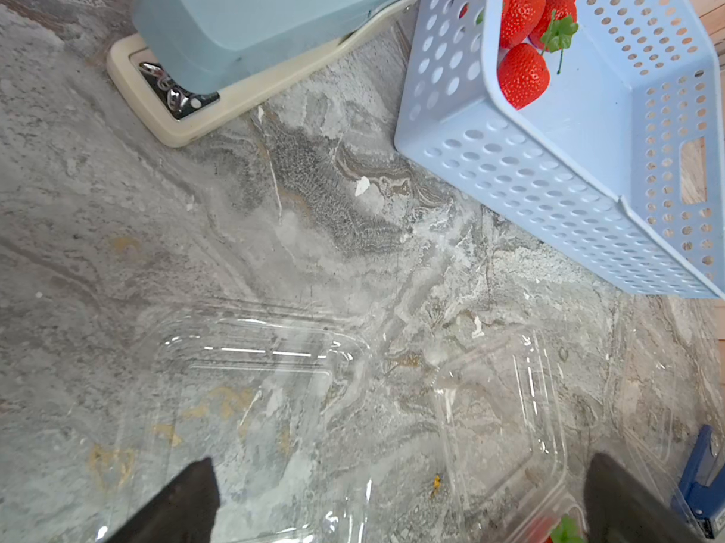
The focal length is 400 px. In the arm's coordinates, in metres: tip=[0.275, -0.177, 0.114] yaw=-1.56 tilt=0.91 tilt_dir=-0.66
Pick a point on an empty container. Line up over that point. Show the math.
Empty container: at (258, 350)
Where the gripper would land: (254, 410)
Error right in the picture ≈ 0.000 m
Error up in the picture ≈ 0.023 m
Picture right, in the arm's axes = (cos(yaw), sin(yaw)) = (cos(-1.56), sin(-1.56)) = (0.011, -1.000)
Picture up, in the arm's axes = (-sin(yaw), cos(yaw)) = (1.000, 0.011)
Move = error right * picture right + error up * picture up = 0.000 * (0.011, -1.000) + 0.023 * (1.000, 0.011) = (0.023, 0.000) m
New position = tip + move = (0.275, -0.177) + (0.023, 0.000) = (0.298, -0.177) m
Length of the move = sqrt(0.023^2 + 0.000^2) = 0.023 m
Lined up already (within 0.02 m)? 0.023 >= 0.02, so no
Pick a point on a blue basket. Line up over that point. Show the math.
Blue basket: at (548, 177)
Where the gripper would land: (254, 410)
Error right in the picture ≈ 0.134 m
Error up in the picture ≈ 0.110 m
Picture right, in the arm's axes = (cos(yaw), sin(yaw)) = (cos(-1.56), sin(-1.56)) = (0.011, -1.000)
Picture up, in the arm's axes = (-sin(yaw), cos(yaw)) = (1.000, 0.011)
Move = error right * picture right + error up * picture up = 0.134 * (0.011, -1.000) + 0.110 * (1.000, 0.011) = (0.111, -0.133) m
New position = tip + move = (0.275, -0.177) + (0.111, -0.133) = (0.386, -0.310) m
Length of the move = sqrt(0.111^2 + (-0.133)^2) = 0.173 m
Lined up already (within 0.02 m)? 0.173 >= 0.02, so no
